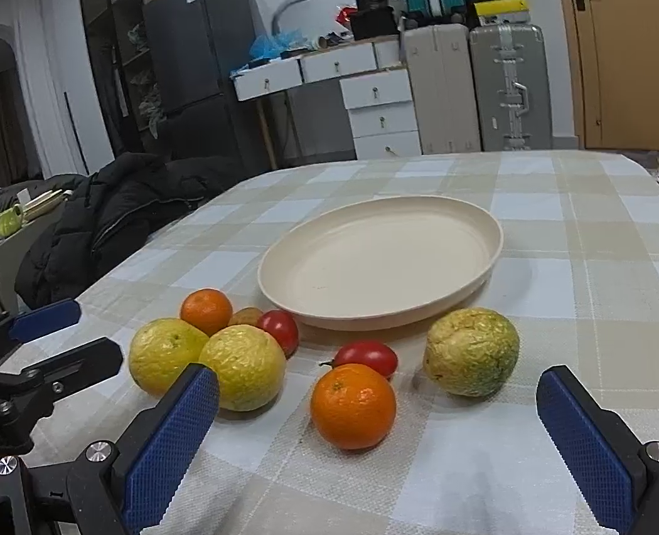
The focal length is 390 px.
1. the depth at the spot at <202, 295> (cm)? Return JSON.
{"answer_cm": 28.4}
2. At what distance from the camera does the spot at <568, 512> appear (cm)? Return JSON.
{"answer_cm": 11.0}
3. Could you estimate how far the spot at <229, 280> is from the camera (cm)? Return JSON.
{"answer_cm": 36.3}
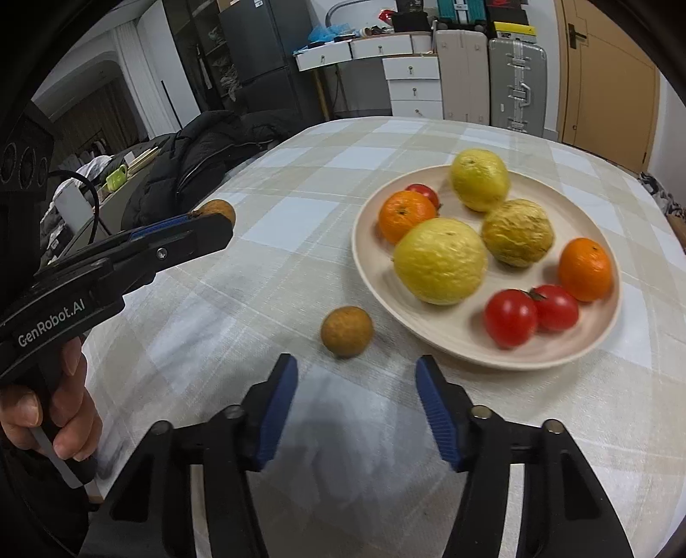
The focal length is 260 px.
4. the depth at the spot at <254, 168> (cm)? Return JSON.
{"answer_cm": 37.6}
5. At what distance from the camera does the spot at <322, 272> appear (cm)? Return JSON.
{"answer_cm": 18.7}
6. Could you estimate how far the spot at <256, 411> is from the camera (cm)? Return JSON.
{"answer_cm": 7.7}
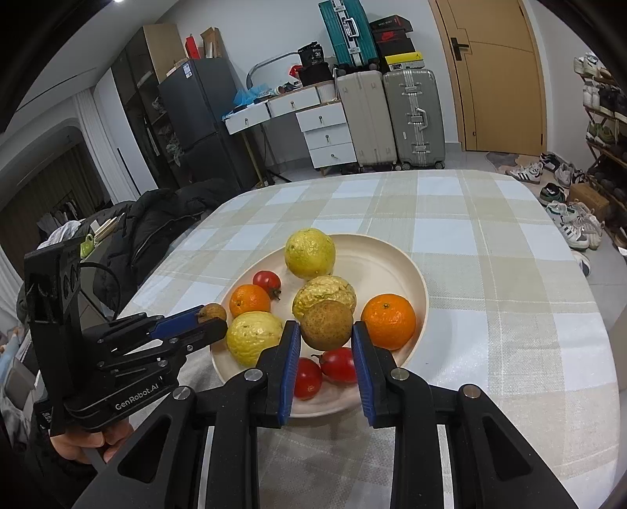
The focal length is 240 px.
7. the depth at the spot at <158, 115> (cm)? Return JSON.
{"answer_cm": 188.6}
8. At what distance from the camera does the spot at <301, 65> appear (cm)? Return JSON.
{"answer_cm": 150.5}
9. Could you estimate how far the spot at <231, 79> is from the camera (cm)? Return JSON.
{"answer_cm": 184.9}
